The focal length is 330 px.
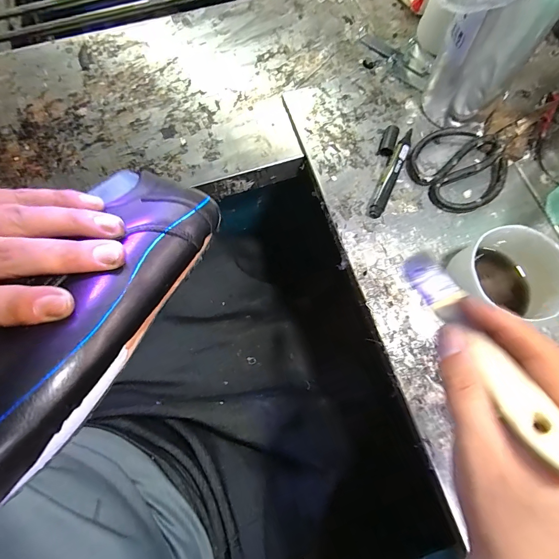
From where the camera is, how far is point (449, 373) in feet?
0.57

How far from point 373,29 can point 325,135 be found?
204mm

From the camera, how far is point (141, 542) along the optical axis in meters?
0.30

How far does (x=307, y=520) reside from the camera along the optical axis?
0.42 meters

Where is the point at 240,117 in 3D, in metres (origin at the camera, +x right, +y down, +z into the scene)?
(-0.052, -0.213, 0.431)

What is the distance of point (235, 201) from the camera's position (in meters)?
0.57

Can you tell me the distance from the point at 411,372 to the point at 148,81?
0.50 metres

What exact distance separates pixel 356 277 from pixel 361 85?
10.47 inches

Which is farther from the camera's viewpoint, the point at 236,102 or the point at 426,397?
the point at 236,102

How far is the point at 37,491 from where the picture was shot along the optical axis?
26.4 centimetres

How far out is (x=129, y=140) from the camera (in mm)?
423

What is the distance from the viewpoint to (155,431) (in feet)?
1.36

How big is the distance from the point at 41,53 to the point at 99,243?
0.49 meters

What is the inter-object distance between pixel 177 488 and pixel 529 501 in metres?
0.35

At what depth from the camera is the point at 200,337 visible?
0.51 meters

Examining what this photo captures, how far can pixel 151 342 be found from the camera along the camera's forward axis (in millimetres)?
483

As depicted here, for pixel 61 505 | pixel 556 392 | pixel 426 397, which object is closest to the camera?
pixel 556 392

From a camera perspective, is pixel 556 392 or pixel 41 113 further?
pixel 41 113

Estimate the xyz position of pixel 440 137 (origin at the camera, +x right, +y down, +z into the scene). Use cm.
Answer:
(19.9, -17.5, 40.4)

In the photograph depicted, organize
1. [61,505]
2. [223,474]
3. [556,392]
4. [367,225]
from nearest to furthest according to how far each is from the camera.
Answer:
[556,392], [61,505], [367,225], [223,474]

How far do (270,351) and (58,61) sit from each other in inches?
20.99

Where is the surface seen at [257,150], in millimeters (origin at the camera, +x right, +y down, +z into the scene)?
(-28, -163, 415)
